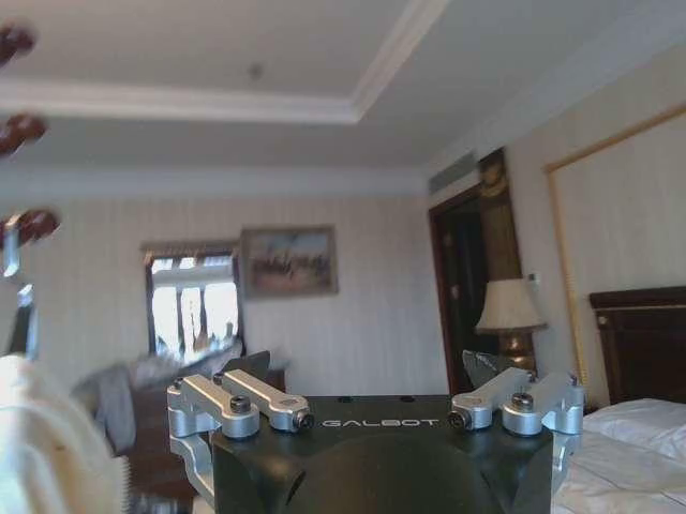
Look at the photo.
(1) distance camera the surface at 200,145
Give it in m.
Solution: ~2.97 metres
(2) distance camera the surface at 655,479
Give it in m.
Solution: ~1.22 metres
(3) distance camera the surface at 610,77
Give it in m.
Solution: ~2.17 metres
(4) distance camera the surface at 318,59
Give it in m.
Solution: ~2.33 metres
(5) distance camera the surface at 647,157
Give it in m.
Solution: ~2.02 metres
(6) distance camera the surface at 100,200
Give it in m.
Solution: ~3.24 metres
